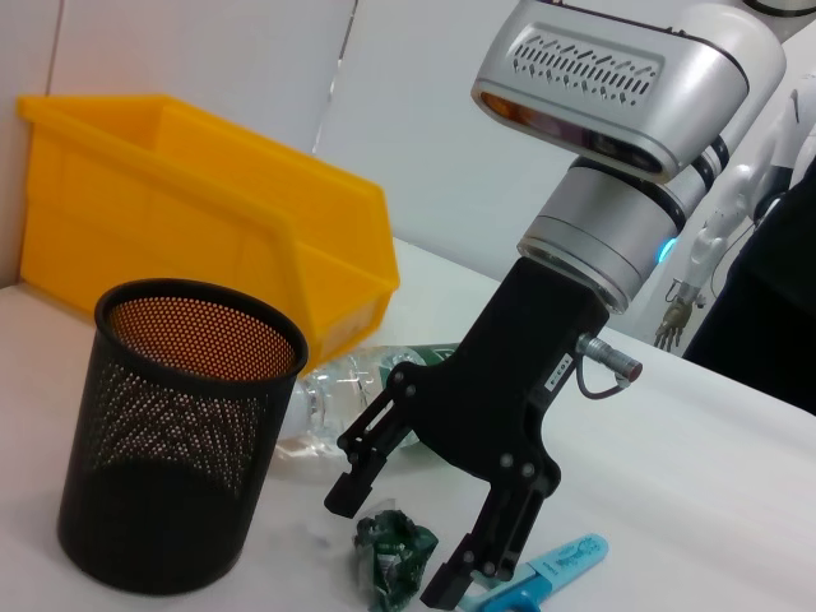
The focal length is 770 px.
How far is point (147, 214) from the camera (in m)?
0.446
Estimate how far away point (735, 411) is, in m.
0.704
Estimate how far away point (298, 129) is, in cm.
80.4
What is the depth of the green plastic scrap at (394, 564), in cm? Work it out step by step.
True size ≈ 3.2 cm
Opposite edges: (356, 549), (422, 575)
Size in pixels = √((422 − 356)² + (575 − 549)²) = 71 px
Distance from the camera = focal length × true size / size in pixels = 770 × 3.2 / 71 = 34.7 cm
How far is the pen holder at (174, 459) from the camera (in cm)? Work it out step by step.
True size ≈ 7.4 cm
Opposite edges: (78, 421), (270, 455)
Size in pixels = √((270 − 78)² + (455 − 421)²) = 195 px
Distance from the camera = focal length × true size / size in pixels = 770 × 7.4 / 195 = 29.2 cm
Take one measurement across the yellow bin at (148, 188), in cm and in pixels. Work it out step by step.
True size ≈ 23.8 cm
Opposite edges: (28, 180), (396, 269)
Size in pixels = √((396 − 28)² + (269 − 180)²) = 379 px
